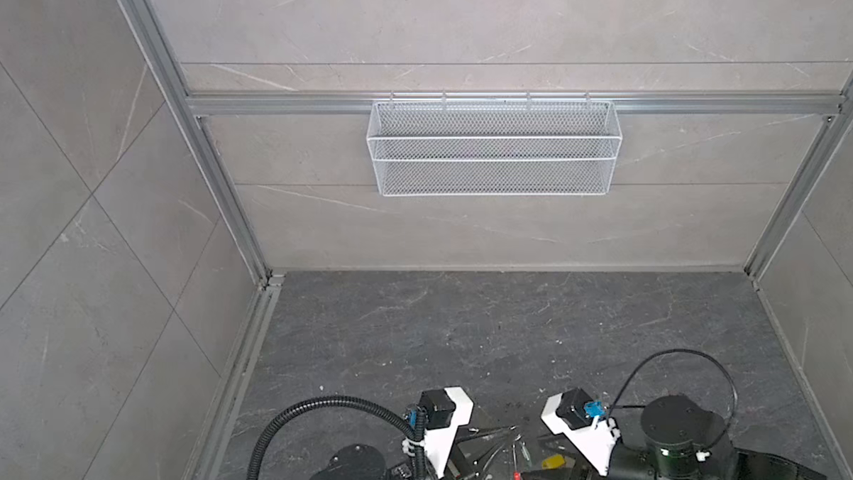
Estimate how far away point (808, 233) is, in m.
1.08
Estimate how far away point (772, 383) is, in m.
1.04
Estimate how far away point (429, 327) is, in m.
1.13
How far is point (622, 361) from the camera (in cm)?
107.3
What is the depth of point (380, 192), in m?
0.96
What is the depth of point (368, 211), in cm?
113.6
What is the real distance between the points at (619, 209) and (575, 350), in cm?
32.6
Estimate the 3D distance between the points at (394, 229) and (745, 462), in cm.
87.3
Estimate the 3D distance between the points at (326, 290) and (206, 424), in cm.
37.0
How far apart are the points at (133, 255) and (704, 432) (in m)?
0.86
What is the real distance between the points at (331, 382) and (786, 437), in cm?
87.8
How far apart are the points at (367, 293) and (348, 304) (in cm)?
5.3
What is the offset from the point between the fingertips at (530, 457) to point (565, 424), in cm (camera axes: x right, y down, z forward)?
2.8, -6.0, -9.4
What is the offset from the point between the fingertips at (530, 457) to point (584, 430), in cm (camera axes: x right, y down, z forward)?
4.5, -5.6, -10.5
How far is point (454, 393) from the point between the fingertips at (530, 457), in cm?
15.6
